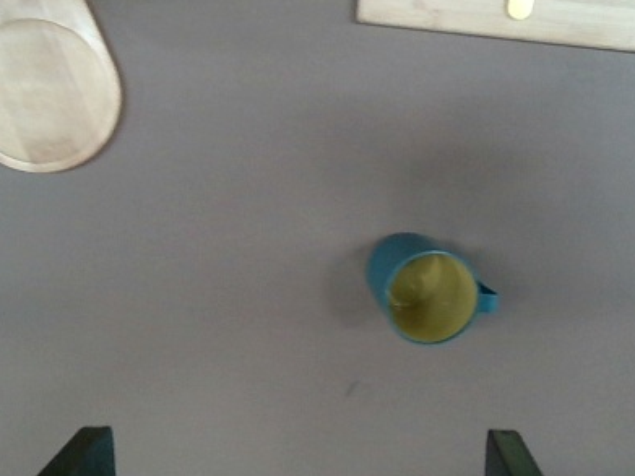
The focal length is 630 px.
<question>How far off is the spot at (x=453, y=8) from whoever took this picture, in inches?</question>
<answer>21.9in.</answer>
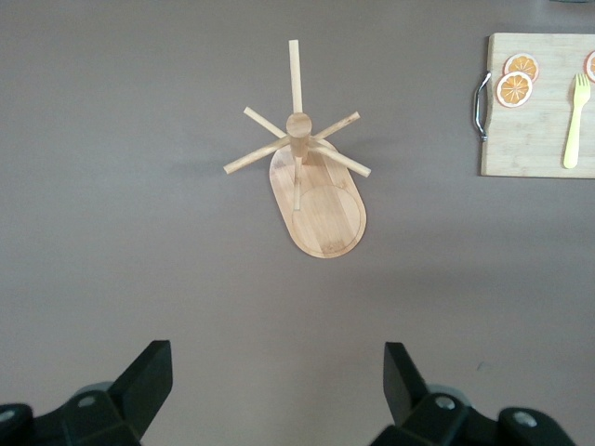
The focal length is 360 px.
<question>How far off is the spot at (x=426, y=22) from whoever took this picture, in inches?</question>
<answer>24.1in.</answer>
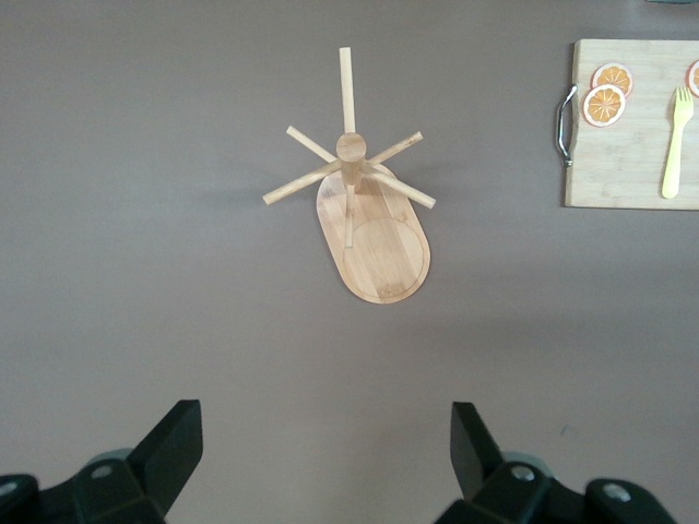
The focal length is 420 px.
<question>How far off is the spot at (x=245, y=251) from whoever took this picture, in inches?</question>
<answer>25.2in.</answer>
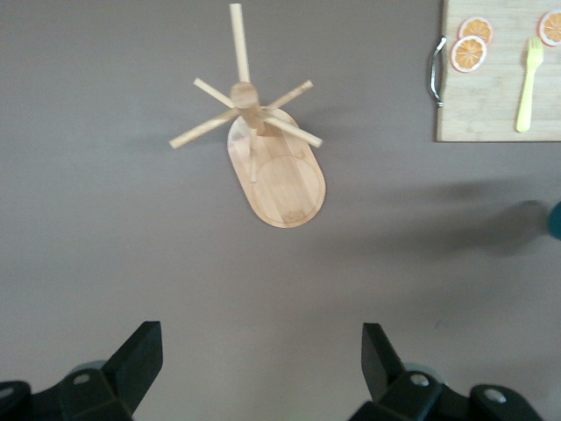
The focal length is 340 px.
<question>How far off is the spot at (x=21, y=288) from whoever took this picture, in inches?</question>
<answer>24.5in.</answer>
